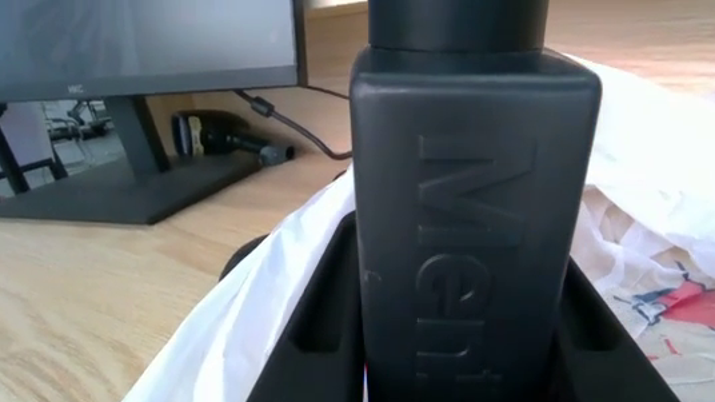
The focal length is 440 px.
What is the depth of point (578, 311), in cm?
9.3
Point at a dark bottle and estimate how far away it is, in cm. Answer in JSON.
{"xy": [474, 104], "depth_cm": 5.7}
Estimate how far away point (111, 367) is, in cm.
21.5
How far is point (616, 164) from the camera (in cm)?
24.1
